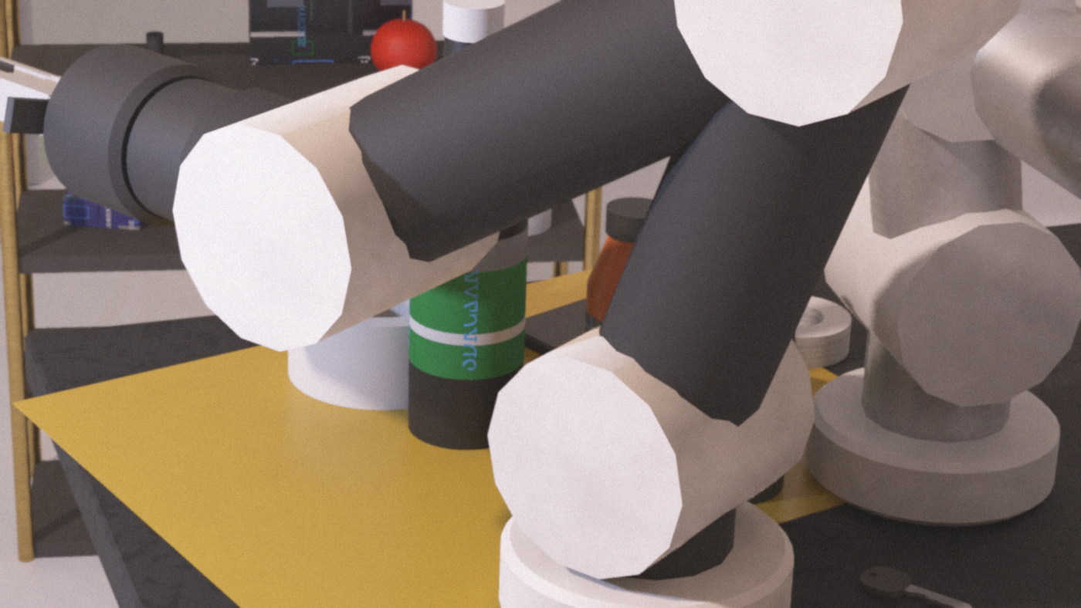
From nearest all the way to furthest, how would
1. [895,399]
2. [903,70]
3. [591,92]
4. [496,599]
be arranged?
[903,70] < [591,92] < [496,599] < [895,399]

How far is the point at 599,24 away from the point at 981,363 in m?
0.311

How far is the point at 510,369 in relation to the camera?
1298 mm

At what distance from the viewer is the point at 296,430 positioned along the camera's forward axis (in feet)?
4.331

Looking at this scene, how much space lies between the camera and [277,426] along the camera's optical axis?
4.343 ft

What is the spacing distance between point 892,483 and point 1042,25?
0.239 m

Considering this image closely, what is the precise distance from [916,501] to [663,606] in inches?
7.78

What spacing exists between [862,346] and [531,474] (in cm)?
39.4

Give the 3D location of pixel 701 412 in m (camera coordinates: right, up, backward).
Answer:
(0.068, -0.046, -1.073)

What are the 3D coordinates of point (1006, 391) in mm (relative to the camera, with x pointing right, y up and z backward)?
(226, -43, -1228)

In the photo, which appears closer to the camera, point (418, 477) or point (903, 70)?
point (903, 70)

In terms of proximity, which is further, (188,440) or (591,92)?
(188,440)

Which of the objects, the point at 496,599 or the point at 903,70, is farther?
the point at 496,599

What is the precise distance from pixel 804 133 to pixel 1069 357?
0.498 m

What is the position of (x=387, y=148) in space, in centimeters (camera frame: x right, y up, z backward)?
(-6.5, 6.6, -106.7)

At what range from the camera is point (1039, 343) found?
122.2cm

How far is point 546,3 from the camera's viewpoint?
4559mm

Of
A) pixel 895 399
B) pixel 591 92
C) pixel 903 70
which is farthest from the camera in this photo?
pixel 895 399

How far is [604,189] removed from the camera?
3.673 meters

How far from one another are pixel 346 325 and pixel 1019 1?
1.035ft

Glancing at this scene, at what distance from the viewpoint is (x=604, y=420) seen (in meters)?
1.069

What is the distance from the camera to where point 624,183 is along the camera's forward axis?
3.700 meters

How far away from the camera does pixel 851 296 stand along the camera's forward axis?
126.2 centimetres
